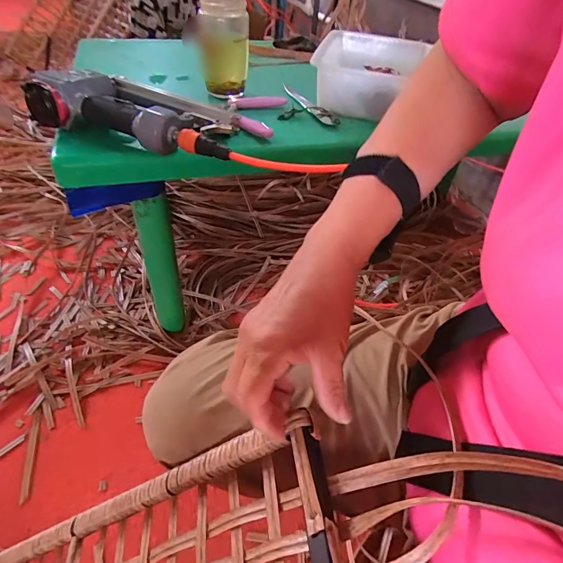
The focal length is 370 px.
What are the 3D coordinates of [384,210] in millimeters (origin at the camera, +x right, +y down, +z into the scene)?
(76, -52, 276)

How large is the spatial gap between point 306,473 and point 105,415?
0.606 meters

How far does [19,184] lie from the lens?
121.7 cm

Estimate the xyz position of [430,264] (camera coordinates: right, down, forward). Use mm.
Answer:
(443, -50, 1109)

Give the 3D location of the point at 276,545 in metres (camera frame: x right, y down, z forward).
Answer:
(-0.004, 0.189, 0.267)

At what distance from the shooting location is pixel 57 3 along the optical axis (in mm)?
2003

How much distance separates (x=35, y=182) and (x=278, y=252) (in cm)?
84.9

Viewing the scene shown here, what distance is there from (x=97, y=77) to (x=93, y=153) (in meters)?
0.126

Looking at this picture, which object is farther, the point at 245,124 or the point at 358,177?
the point at 245,124

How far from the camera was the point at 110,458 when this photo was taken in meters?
0.671

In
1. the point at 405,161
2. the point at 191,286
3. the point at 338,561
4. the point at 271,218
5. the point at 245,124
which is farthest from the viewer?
the point at 271,218

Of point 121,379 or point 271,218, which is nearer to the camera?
point 121,379

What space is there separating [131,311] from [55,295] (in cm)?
19.5

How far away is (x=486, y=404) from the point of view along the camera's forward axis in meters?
0.228

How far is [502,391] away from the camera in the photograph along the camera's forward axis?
220 millimetres

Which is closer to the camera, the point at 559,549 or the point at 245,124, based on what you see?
the point at 559,549

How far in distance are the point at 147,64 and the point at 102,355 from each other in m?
0.786

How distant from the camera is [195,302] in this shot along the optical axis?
89.5cm

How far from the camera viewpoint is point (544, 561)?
0.178m

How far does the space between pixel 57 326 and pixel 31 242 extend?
34.5cm

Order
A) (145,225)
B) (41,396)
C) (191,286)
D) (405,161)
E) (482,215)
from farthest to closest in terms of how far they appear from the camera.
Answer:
(482,215) → (191,286) → (41,396) → (145,225) → (405,161)

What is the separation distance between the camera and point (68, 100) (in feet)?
1.537

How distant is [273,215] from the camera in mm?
1163
